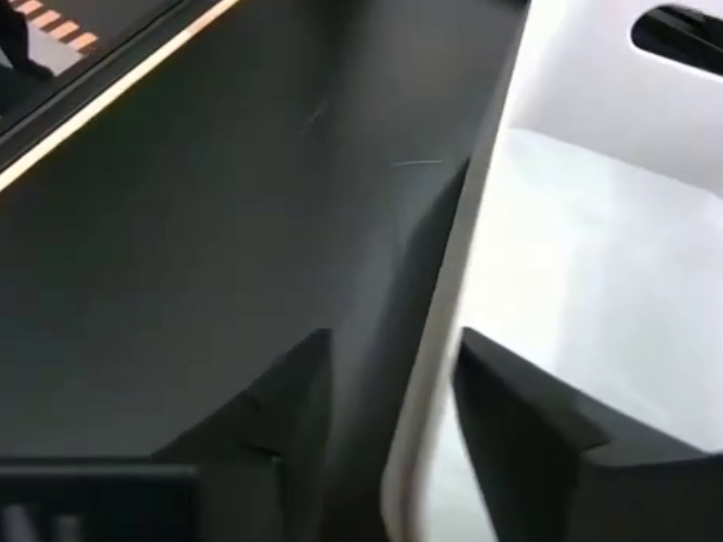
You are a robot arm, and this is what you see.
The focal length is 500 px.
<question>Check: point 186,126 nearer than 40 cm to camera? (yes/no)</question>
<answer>Yes</answer>
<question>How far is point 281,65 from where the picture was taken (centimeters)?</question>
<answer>21.9 cm</answer>
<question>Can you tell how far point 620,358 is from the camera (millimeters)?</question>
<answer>199 mm</answer>
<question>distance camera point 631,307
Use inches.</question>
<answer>8.3 in</answer>
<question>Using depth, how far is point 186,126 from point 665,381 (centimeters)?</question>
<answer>21.5 cm</answer>
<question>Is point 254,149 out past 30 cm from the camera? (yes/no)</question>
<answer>No</answer>
